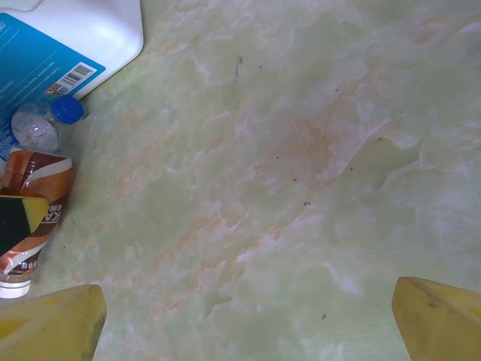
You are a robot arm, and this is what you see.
> distance left right from fingers to the blue lid? Answer in inches. Just the number. Count right as positive.
-8.0
> If we only count the gripper's forward direction, how far is the blue lid from the fingertips? Answer in inches. Just the number.
10.5
> vertical offset of the blue lid from the tool axis in the gripper frame? Answer in inches. Just the number. Positive means down.
-0.3
